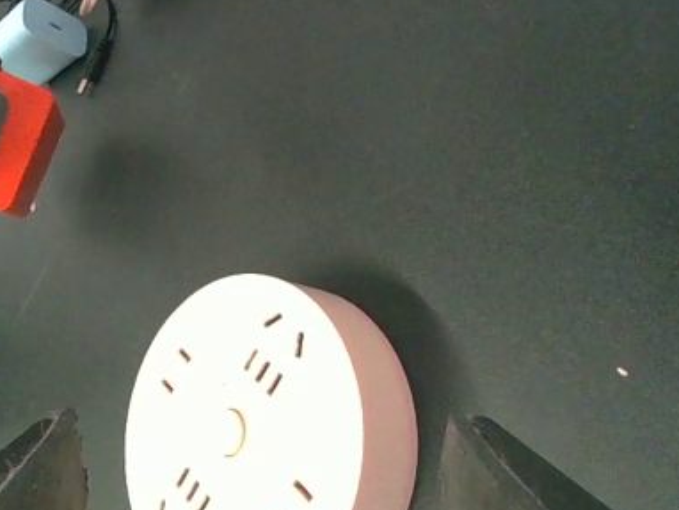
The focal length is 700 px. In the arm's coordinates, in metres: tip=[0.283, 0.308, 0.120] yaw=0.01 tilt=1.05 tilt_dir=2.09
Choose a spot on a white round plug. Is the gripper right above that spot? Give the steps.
White round plug: pixel (272, 436)
Spot straight below the gripper: (557, 479)
Offset right in the picture ≈ -0.070 m
Offset up in the picture ≈ 0.013 m
Picture right, in the arm's axes = (cos(yaw), sin(yaw)) = (cos(0.01), sin(0.01)) = (1.000, 0.010)
Picture up, in the arm's axes = (-sin(yaw), cos(yaw)) = (-0.010, 1.000)
Move = offset right * picture right + offset up * picture up = -0.070 * (1.000, 0.010) + 0.013 * (-0.010, 1.000) = (-0.070, 0.012) m
New position = tip + move = (0.283, 0.308) + (-0.070, 0.012) = (0.213, 0.320) m
Length of the move = sqrt((-0.070)^2 + 0.012^2) = 0.071 m
Lined up (within 0.02 m)? 0.071 >= 0.02, so no
